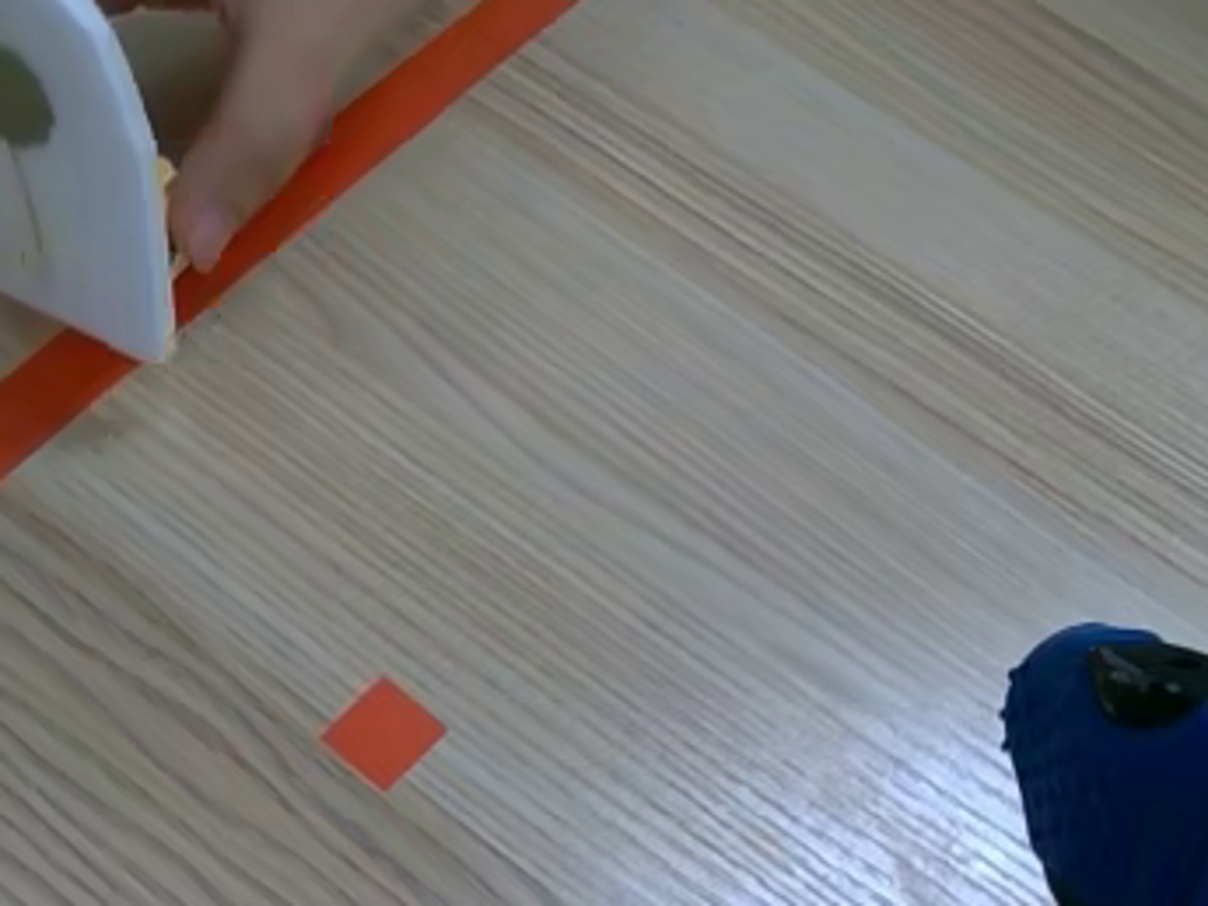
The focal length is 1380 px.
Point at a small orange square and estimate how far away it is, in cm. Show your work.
Position in the image: (383, 732)
Opposite edges: (353, 764), (415, 702)
Size in pixels = √((415 − 353)² + (764 − 702)²) = 88 px
Real size ≈ 1.9 cm
Distance = focal length × real size ÷ size in pixels = 1380 × 1.9 ÷ 88 = 29.8 cm
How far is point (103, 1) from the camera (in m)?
0.316
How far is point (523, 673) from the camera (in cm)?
31.1
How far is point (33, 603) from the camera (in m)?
0.299
